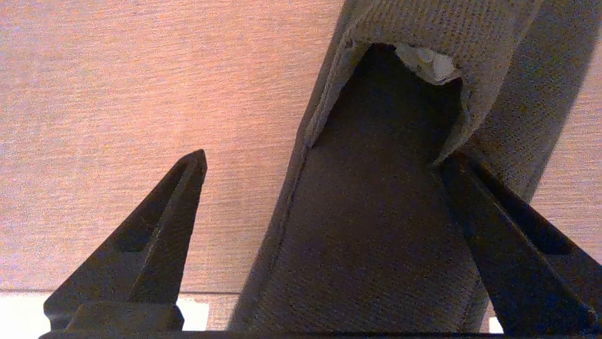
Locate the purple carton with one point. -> not in frame
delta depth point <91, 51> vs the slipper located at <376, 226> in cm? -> 8.7
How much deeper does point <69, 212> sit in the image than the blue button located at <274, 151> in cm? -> no blue button in this image
